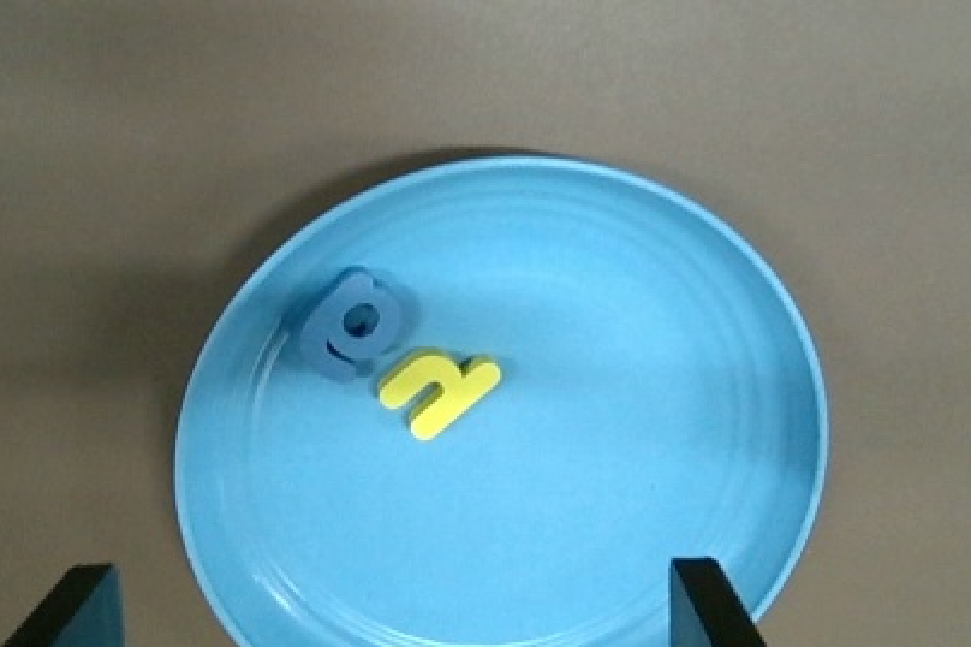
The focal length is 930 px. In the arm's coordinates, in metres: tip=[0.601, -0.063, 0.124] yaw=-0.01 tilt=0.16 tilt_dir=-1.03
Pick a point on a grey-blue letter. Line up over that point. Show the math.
Grey-blue letter: pixel (354, 321)
Spot straight below the gripper: (385, 338)
Error right in the image ≈ -0.009 m
Error up in the image ≈ 0.005 m
Image right, in the arm's axes = (cos(yaw), sin(yaw)) = (cos(-0.01), sin(-0.01)) = (1.000, -0.010)
Image up, in the arm's axes = (-sin(yaw), cos(yaw)) = (0.010, 1.000)
Move = error right × image right + error up × image up = -0.009 × (1.000, -0.010) + 0.005 × (0.010, 1.000) = (-0.009, 0.005) m
New position = tip + move = (0.601, -0.063) + (-0.009, 0.005) = (0.592, -0.058) m
Distance to move = √((-0.009)² + 0.005²) = 0.010 m
Lined up to begin with (within 0.02 m)? 0.010 < 0.02, so yes
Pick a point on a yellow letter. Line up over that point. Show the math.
Yellow letter: pixel (438, 393)
Spot straight below the gripper: (385, 338)
Error right in the image ≈ 0.015 m
Error up in the image ≈ -0.020 m
Image right, in the arm's axes = (cos(yaw), sin(yaw)) = (cos(-0.01), sin(-0.01)) = (1.000, -0.010)
Image up, in the arm's axes = (-sin(yaw), cos(yaw)) = (0.010, 1.000)
Move = error right × image right + error up × image up = 0.015 × (1.000, -0.010) + (-0.020) × (0.010, 1.000) = (0.015, -0.020) m
New position = tip + move = (0.601, -0.063) + (0.015, -0.020) = (0.616, -0.083) m
Distance to move = √(0.015² + (-0.020)²) = 0.025 m
Lined up to begin with (within 0.02 m)? 0.025 ≥ 0.02, so no
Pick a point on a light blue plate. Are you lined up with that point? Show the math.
Light blue plate: pixel (645, 422)
Spot straight below the gripper: (385, 338)
Error right in the image ≈ 0.082 m
Error up in the image ≈ -0.035 m
Image right, in the arm's axes = (cos(yaw), sin(yaw)) = (cos(-0.01), sin(-0.01)) = (1.000, -0.010)
Image up, in the arm's axes = (-sin(yaw), cos(yaw)) = (0.010, 1.000)
Move = error right × image right + error up × image up = 0.082 × (1.000, -0.010) + (-0.035) × (0.010, 1.000) = (0.082, -0.036) m
New position = tip + move = (0.601, -0.063) + (0.082, -0.036) = (0.683, -0.099) m
Distance to move = √(0.082² + (-0.036)²) = 0.090 m
Lined up (within 0.02 m)? 0.090 ≥ 0.02, so no
